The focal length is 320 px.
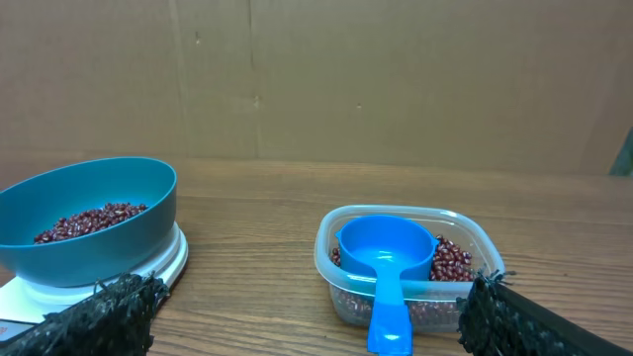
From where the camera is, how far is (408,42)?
0.534 m

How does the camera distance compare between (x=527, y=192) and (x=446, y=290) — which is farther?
(x=527, y=192)

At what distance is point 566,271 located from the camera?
1.195 ft

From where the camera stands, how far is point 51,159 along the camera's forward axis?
0.650 meters

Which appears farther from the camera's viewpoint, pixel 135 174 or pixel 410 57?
pixel 410 57

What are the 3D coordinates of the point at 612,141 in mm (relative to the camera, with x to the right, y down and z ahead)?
(531, -61, 564)

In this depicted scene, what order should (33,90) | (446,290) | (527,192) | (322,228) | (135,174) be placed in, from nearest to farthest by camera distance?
(446,290), (322,228), (135,174), (527,192), (33,90)

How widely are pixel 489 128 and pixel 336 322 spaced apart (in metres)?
0.464

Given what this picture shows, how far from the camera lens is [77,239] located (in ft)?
0.814

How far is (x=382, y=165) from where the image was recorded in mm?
627

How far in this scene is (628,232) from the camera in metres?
0.431

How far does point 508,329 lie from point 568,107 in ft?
2.072

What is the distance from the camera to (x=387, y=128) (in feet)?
1.968

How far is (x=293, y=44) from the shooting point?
0.557m

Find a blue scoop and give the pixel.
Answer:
(389,262)

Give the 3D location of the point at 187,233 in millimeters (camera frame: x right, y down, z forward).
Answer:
(-168, 77, 426)

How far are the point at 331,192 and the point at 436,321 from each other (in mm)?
286

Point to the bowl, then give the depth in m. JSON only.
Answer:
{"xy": [89, 218], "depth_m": 0.334}

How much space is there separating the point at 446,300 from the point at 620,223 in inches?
15.26
